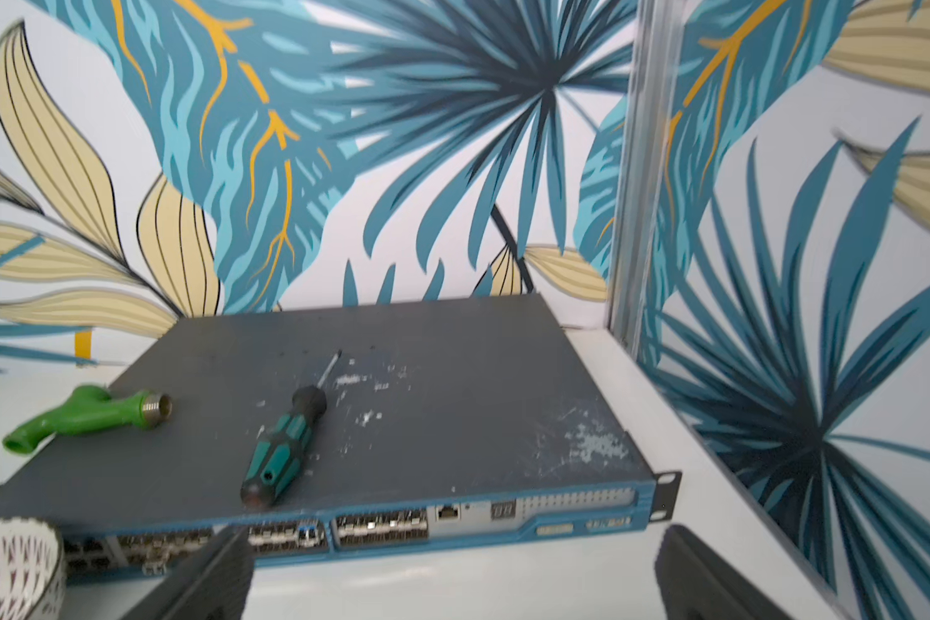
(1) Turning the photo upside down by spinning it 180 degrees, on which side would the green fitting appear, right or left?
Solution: right
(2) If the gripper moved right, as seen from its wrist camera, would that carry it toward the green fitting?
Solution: no
